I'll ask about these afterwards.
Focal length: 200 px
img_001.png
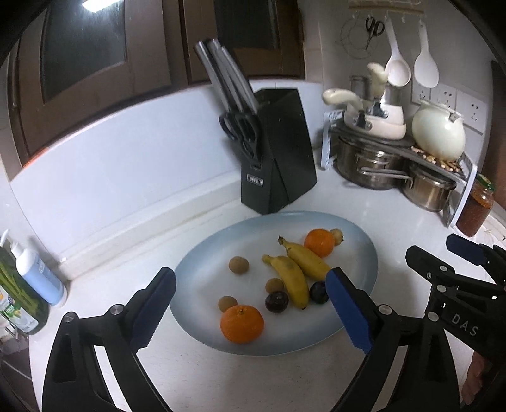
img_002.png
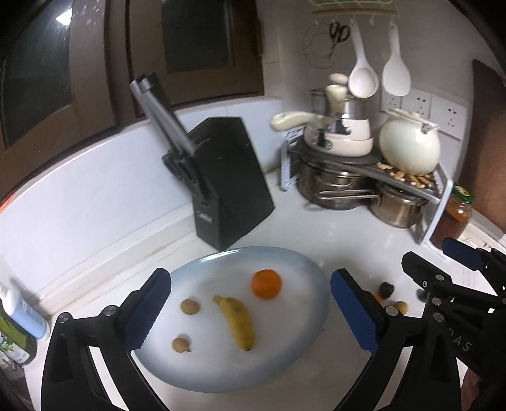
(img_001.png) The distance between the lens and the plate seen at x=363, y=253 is 0.264 m.
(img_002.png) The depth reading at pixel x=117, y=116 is 0.263 m.
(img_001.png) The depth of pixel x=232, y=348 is 0.177 m.
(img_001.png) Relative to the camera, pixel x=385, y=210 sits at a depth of 0.362 m.
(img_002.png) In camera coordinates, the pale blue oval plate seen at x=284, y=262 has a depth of 0.322 m.
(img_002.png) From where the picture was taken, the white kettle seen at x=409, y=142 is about 0.272 m away.
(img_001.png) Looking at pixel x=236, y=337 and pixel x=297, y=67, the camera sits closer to pixel x=236, y=337.
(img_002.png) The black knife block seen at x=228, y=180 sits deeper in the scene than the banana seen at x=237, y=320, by 0.076 m.
